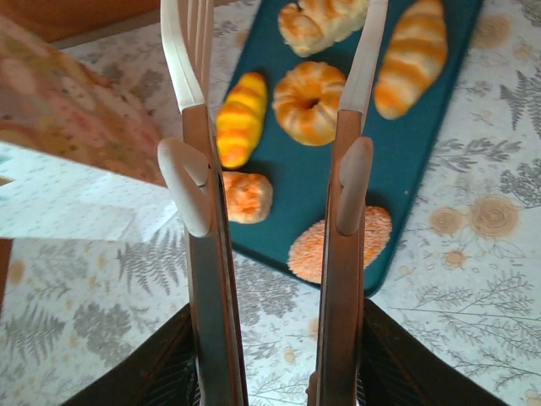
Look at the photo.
(1) Locate an oval loaf with one point.
Solution: <372, 238>
(2) Is a striped loaf in the frame?
Solution: yes
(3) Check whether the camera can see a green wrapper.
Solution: no
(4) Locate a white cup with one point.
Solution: no white cup in view
